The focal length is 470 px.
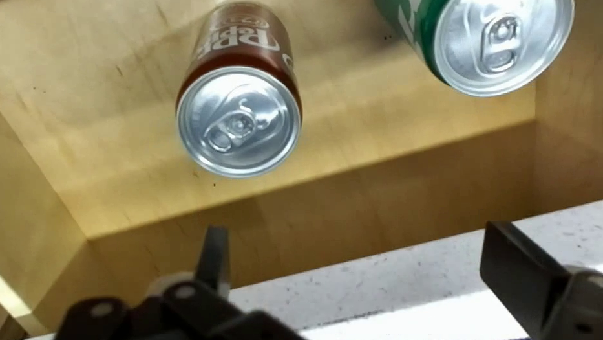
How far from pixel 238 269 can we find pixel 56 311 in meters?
0.138

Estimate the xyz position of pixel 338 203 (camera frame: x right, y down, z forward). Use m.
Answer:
(0.028, 0.025, 0.356)

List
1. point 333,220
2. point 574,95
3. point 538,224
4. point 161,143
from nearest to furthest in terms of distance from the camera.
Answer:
point 538,224 < point 574,95 < point 161,143 < point 333,220

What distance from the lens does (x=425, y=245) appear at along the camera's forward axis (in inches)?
8.99

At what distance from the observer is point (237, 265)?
0.379m

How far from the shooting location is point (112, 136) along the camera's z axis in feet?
1.036

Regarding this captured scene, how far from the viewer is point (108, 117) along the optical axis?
1.011 ft

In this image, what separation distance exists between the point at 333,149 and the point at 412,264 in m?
0.129

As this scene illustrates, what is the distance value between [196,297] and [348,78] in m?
0.220

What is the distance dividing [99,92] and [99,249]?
134 millimetres

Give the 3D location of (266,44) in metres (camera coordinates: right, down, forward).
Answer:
(-0.016, -0.057, 0.219)

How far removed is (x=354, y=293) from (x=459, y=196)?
175 millimetres

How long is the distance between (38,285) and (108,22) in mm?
172

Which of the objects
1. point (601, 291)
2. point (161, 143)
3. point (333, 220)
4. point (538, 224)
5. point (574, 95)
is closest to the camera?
point (601, 291)

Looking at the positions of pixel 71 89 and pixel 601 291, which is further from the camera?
pixel 71 89

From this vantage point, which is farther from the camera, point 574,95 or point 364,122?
point 364,122

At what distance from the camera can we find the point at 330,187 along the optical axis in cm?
34.9

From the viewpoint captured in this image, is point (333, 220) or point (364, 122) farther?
point (333, 220)

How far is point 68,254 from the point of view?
0.332 metres

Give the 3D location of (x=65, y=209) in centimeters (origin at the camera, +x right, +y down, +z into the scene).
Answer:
(-17.7, 2.9, 34.2)

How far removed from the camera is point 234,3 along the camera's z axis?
27.4 cm

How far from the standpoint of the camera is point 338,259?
0.380m

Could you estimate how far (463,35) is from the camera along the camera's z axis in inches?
7.36
